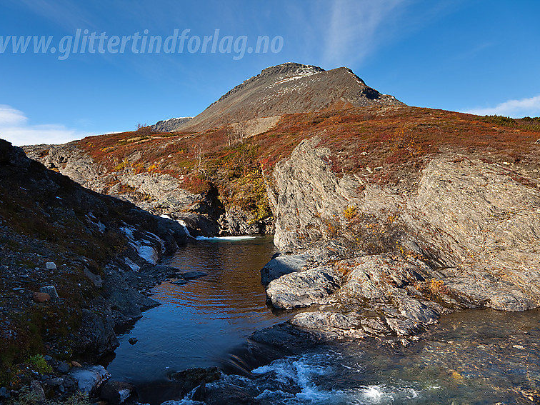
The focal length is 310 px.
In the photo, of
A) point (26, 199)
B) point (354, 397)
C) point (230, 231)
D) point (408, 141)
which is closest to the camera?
point (354, 397)

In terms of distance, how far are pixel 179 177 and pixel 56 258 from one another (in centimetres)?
5464

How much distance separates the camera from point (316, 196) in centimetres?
4190

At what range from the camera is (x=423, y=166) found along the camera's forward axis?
36347 mm

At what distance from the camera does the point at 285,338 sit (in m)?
17.8

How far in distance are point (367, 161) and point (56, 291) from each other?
37.0 meters

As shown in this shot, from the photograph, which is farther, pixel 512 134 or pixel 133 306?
pixel 512 134

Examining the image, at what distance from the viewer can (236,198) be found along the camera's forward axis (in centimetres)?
6291

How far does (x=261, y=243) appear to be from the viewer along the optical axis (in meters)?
46.9

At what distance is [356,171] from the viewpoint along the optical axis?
4090 cm

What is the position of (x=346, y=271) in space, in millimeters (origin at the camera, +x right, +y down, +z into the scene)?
(6253, 5661, 25736)

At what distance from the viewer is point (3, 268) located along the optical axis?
48.6 feet

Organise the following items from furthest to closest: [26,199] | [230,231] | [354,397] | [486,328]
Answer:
[230,231] > [26,199] > [486,328] > [354,397]

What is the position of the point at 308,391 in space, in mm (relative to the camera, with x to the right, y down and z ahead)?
(1625, 8077, 13306)

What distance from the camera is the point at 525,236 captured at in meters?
24.9

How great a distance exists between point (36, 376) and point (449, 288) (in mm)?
24519

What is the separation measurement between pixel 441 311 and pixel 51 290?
22.9m

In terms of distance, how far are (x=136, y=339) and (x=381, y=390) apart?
12756 mm

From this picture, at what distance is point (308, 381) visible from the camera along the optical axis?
1399 cm

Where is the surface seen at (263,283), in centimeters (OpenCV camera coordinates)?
(-62, 716, 2743)

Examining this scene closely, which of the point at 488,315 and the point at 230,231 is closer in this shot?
the point at 488,315

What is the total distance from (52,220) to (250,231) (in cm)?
3680

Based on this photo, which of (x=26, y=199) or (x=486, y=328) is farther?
(x=26, y=199)
